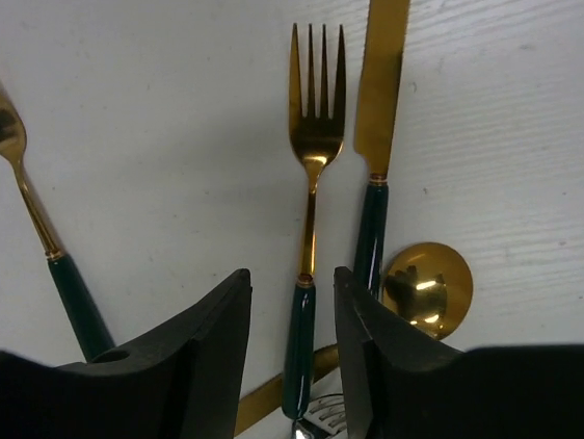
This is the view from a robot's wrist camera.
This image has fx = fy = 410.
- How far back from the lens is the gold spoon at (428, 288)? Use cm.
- 19 centimetres
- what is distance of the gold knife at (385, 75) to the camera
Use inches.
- 6 inches
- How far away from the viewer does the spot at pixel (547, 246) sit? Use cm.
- 17 centimetres
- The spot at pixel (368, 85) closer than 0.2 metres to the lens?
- yes
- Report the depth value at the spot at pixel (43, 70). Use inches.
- 7 inches
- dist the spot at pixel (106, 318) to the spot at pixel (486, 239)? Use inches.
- 8 inches
